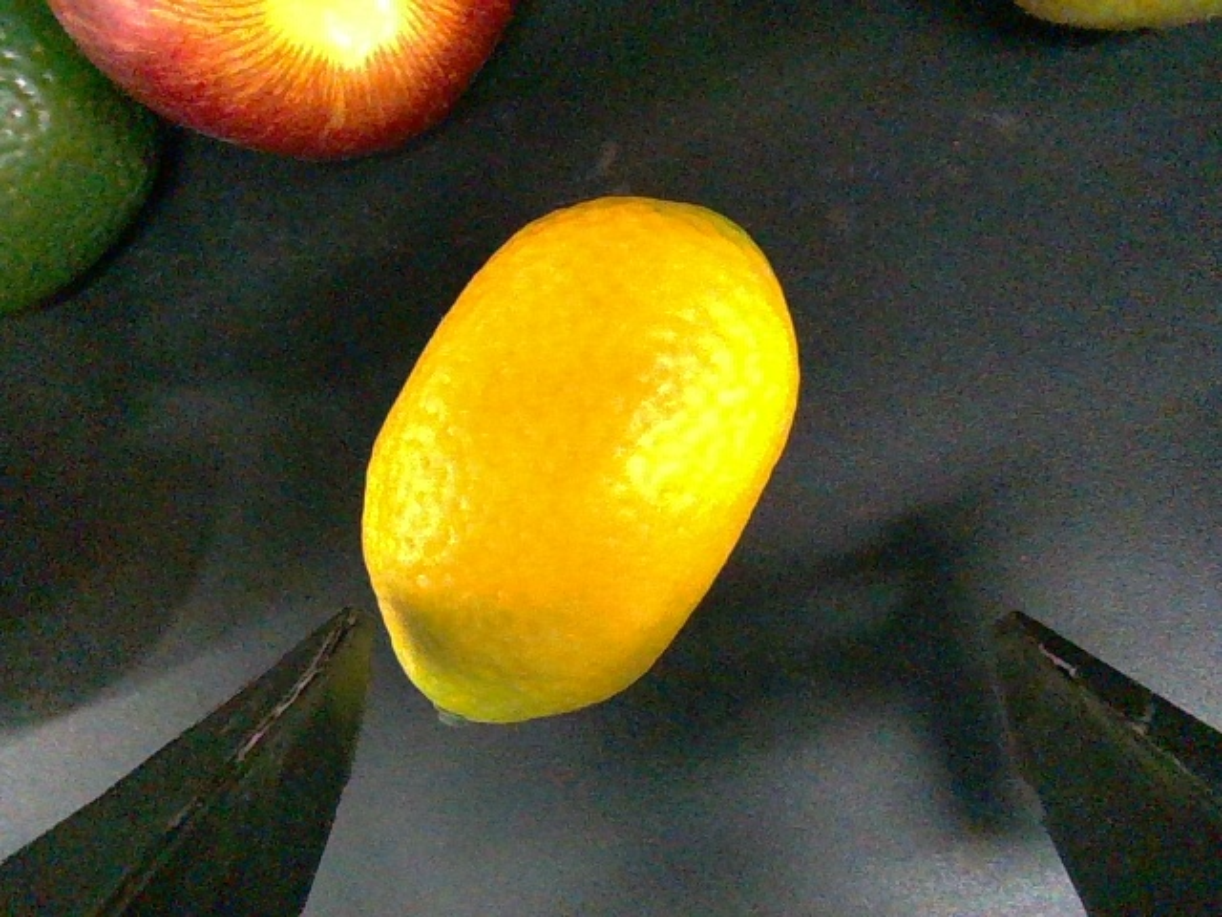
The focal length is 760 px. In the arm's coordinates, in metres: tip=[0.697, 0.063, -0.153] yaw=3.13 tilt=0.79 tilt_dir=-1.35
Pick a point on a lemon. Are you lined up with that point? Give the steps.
Lemon: at (583, 461)
Where the gripper would land if lowered straight down: (671, 638)
Offset right in the picture: about -0.007 m
Offset up in the picture: about 0.021 m
Picture right, in the arm's axes = (cos(yaw), sin(yaw)) = (cos(3.13), sin(3.13)) = (-1.000, 0.012)
Picture up, in the arm's axes = (-sin(yaw), cos(yaw)) = (-0.012, -1.000)
Move = offset right * picture right + offset up * picture up = -0.007 * (-1.000, 0.012) + 0.021 * (-0.012, -1.000) = (0.007, -0.021) m
Target = tip + move = (0.697, 0.063) + (0.007, -0.021) = (0.704, 0.042) m
Length of the move = sqrt(0.007^2 + (-0.021)^2) = 0.022 m
Lined up (within 0.02 m)? 0.022 >= 0.02, so no
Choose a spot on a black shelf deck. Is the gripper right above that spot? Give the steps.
Black shelf deck: at (917, 287)
Where the gripper would land if lowered straight down: (671, 638)
Offset right in the picture: about 0.040 m
Offset up in the picture: about 0.061 m
Picture right, in the arm's axes = (cos(yaw), sin(yaw)) = (cos(3.13), sin(3.13)) = (-1.000, 0.012)
Picture up, in the arm's axes = (-sin(yaw), cos(yaw)) = (-0.012, -1.000)
Move = offset right * picture right + offset up * picture up = 0.040 * (-1.000, 0.012) + 0.061 * (-0.012, -1.000) = (-0.041, -0.061) m
Target = tip + move = (0.697, 0.063) + (-0.041, -0.061) = (0.656, 0.002) m
Length of the move = sqrt((-0.041)^2 + (-0.061)^2) = 0.073 m
Lined up (within 0.02 m)? 0.073 >= 0.02, so no
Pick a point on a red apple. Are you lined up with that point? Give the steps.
Red apple: at (289, 65)
Where the gripper would land if lowered straight down: (671, 638)
Offset right in the picture: about -0.050 m
Offset up in the picture: about 0.078 m
Picture right, in the arm's axes = (cos(yaw), sin(yaw)) = (cos(3.13), sin(3.13)) = (-1.000, 0.012)
Picture up, in the arm's axes = (-sin(yaw), cos(yaw)) = (-0.012, -1.000)
Move = offset right * picture right + offset up * picture up = -0.050 * (-1.000, 0.012) + 0.078 * (-0.012, -1.000) = (0.049, -0.079) m
Target = tip + move = (0.697, 0.063) + (0.049, -0.079) = (0.746, -0.016) m
Length of the move = sqrt(0.049^2 + (-0.079)^2) = 0.093 m
Lined up (within 0.02 m)? 0.093 >= 0.02, so no
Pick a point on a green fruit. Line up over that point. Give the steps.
Green fruit: at (58, 172)
Where the gripper would land if lowered straight down: (671, 638)
Offset right in the picture: about -0.101 m
Offset up in the picture: about 0.075 m
Picture right, in the arm's axes = (cos(yaw), sin(yaw)) = (cos(3.13), sin(3.13)) = (-1.000, 0.012)
Picture up, in the arm's axes = (-sin(yaw), cos(yaw)) = (-0.012, -1.000)
Move = offset right * picture right + offset up * picture up = -0.101 * (-1.000, 0.012) + 0.075 * (-0.012, -1.000) = (0.100, -0.076) m
Target = tip + move = (0.697, 0.063) + (0.100, -0.076) = (0.797, -0.013) m
Length of the move = sqrt(0.100^2 + (-0.076)^2) = 0.126 m
Lined up to begin with (within 0.02 m)? 0.126 >= 0.02, so no
